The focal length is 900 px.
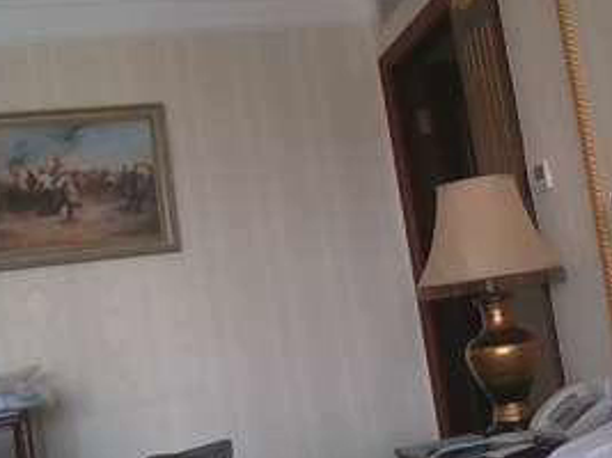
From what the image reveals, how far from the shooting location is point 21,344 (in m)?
3.520

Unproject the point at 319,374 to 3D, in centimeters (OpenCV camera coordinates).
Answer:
(6.5, 60.7, 374.3)

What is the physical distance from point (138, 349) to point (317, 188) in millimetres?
989

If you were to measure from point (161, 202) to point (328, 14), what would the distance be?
3.660ft

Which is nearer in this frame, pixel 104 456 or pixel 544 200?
pixel 544 200

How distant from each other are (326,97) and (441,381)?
1320 mm

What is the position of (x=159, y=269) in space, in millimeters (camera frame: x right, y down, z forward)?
(-575, 162, 3675)

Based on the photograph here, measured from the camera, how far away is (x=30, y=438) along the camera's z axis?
3.029 m

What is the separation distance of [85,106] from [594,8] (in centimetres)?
215.4

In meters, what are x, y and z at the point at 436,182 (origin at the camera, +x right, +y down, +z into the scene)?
(0.565, -0.200, 3.817)

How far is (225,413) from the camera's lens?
3641mm

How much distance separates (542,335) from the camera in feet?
8.958

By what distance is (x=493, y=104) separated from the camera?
289.2 cm

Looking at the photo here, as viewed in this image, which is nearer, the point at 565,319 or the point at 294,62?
the point at 565,319

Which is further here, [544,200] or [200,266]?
[200,266]

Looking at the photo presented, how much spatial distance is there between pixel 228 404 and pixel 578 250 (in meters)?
1.703

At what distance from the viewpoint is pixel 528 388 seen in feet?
8.218

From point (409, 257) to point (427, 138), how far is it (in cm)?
52.2

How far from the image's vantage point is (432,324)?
12.424 ft

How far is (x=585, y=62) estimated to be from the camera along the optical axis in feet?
7.769

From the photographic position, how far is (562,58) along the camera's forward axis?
2.468m
